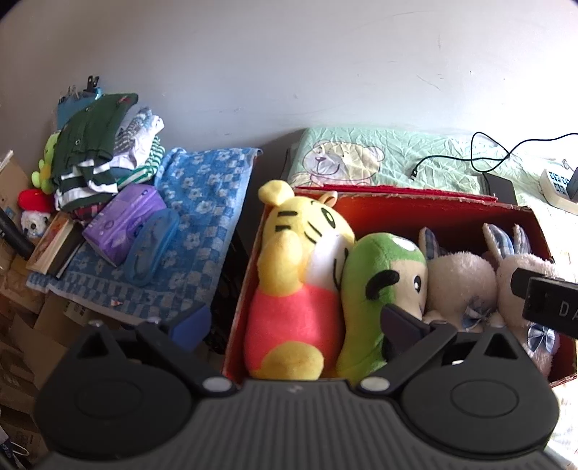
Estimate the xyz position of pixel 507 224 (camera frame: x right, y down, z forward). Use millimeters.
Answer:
(237, -18, 237)

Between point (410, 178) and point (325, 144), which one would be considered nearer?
point (410, 178)

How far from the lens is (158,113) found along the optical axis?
599 mm

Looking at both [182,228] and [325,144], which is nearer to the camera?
[182,228]

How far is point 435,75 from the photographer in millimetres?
421

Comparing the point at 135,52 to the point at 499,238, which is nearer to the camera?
the point at 499,238

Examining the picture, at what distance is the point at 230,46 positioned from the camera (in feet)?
1.46

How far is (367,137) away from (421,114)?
141 mm

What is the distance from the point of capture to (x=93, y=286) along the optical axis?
38.8cm

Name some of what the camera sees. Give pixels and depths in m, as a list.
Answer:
- red cardboard box (434,213): 0.253 m
- purple pack (123,224): 0.392 m
- blue case (154,246): 0.391 m
- green-hooded doll (379,275): 0.157 m
- yellow tiger (296,260): 0.184 m
- blue flowered towel (202,203): 0.476 m

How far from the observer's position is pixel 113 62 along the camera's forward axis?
46.4cm

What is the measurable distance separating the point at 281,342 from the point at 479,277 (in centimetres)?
15.8

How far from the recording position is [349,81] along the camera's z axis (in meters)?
0.48

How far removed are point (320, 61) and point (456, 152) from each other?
34.5cm

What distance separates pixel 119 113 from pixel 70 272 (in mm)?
344

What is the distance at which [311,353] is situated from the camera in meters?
0.15

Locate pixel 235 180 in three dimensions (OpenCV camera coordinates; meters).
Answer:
(-0.122, -0.117, 0.502)

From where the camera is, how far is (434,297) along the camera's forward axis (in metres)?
0.19
